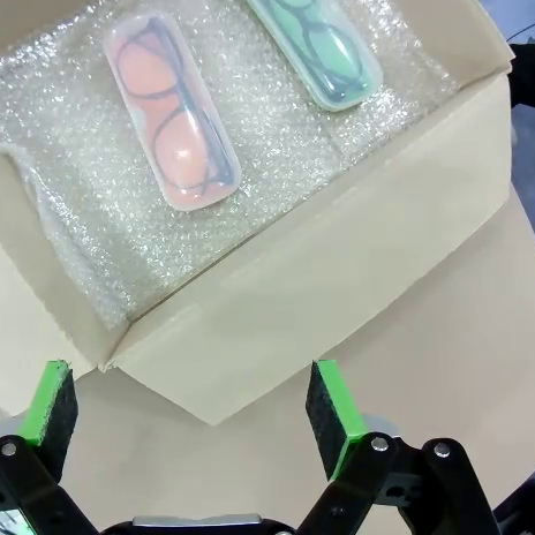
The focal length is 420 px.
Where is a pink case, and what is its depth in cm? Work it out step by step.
Location: (171, 110)
Opposite edges: (133, 127), (209, 95)
Size in pixels = √((209 - 133)² + (127 - 95)²) = 82 px
Real size ≈ 6.5 cm
Depth = focal length · real size / size in pixels = 420 · 6.5 / 82 = 33.3 cm
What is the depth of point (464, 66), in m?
0.28
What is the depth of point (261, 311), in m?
0.26
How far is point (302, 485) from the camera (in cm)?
36.1
